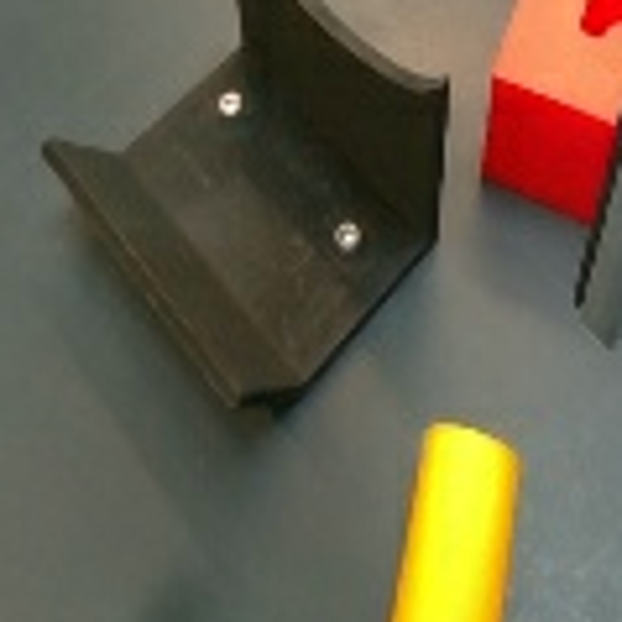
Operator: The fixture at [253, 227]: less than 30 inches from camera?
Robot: Yes
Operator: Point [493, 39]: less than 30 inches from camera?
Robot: Yes
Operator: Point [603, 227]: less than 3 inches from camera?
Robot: No
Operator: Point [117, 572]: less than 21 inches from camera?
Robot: Yes
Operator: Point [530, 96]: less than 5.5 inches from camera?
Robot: No
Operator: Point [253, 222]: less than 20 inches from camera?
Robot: Yes
